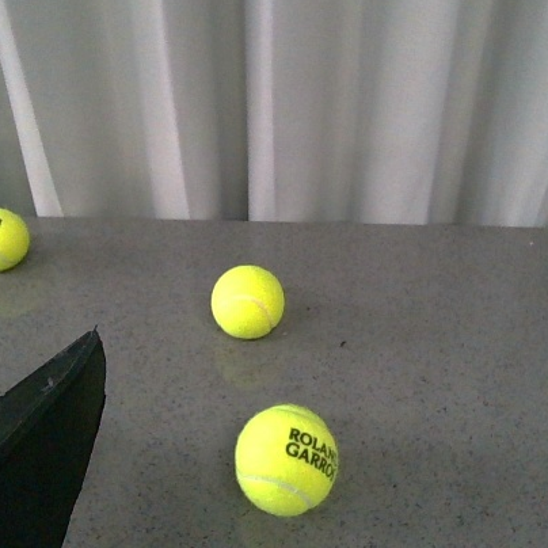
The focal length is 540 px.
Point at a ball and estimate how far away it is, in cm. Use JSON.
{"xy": [286, 459], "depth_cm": 33.2}
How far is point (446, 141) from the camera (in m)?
0.673
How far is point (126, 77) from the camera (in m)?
0.634
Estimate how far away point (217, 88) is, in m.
0.650
